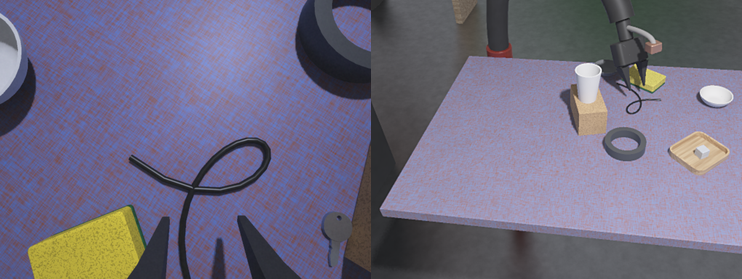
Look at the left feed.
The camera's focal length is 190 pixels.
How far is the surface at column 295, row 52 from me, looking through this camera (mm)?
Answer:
179 millimeters
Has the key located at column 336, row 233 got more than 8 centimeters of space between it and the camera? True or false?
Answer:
true
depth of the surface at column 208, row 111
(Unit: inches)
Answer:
6.9 inches
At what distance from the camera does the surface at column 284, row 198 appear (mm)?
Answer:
163 millimeters
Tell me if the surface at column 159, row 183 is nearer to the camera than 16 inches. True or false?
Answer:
true
